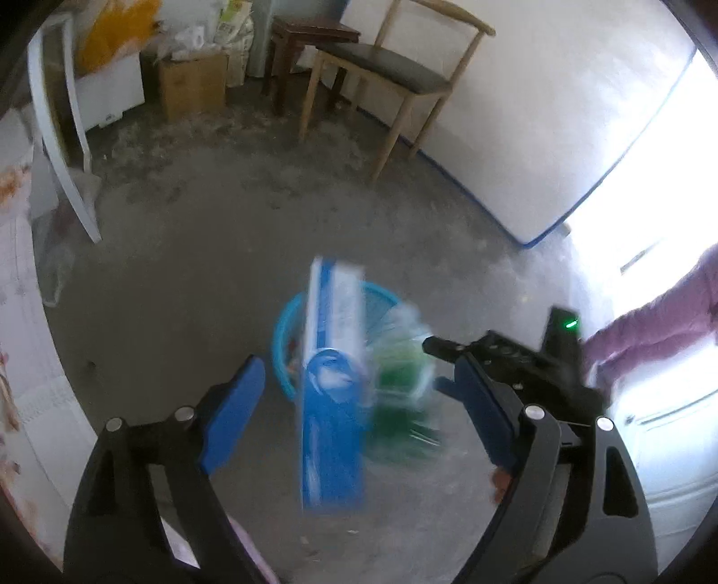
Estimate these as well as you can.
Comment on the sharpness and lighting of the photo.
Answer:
The items in the middle are blurred by motion, and the doorway area on the right is overexposed.
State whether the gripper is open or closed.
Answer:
It is open.
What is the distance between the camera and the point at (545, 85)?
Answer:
63.2 cm
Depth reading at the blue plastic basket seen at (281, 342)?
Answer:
40.0 cm
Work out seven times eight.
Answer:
Seven times eight is 56.
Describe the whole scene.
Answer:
A gripper with black and blue jaws points down at a grey floor, where a blurry blue-and-white box and something green and see-through appear in front of a round blue container. A second dark gripper-like device and a pinkish sleeve are on the right. In the background are a wooden chair with a dark seat, a small dark wooden stool or table, a cardboard box and a white wall with a blue edge.
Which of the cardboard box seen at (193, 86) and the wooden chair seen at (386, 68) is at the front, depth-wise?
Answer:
The wooden chair
